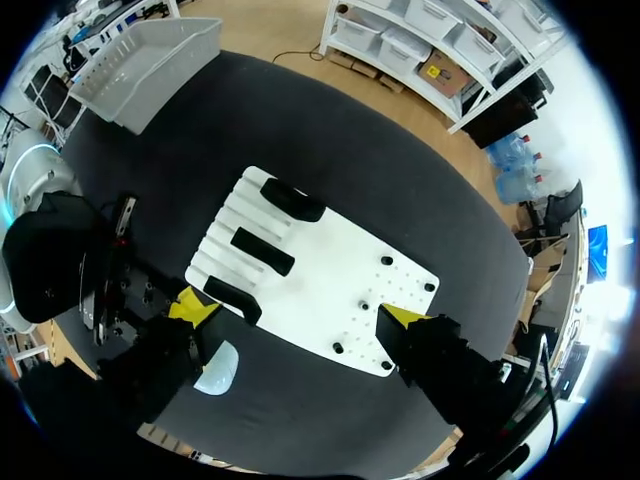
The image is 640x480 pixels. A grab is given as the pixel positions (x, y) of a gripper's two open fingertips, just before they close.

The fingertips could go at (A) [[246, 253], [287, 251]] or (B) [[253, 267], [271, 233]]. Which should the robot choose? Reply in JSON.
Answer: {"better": "B", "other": "too_narrow"}

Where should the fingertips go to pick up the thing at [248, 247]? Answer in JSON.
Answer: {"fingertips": [[253, 268], [273, 233]]}

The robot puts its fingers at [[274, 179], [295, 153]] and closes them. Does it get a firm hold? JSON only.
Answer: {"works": false, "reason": "finger_hits_object"}

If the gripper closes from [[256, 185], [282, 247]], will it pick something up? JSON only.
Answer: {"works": false, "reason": "slips"}

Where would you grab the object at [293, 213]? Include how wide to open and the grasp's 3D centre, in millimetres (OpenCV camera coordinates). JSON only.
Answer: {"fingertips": [[278, 222], [302, 186]], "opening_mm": 48, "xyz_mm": [-18, -32, 227]}

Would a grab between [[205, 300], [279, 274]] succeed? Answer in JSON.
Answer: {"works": false, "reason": "slips"}

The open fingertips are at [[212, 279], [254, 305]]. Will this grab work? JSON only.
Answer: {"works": false, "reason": "finger_hits_object"}

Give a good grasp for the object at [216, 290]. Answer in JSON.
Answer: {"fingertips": [[227, 311], [244, 279]]}

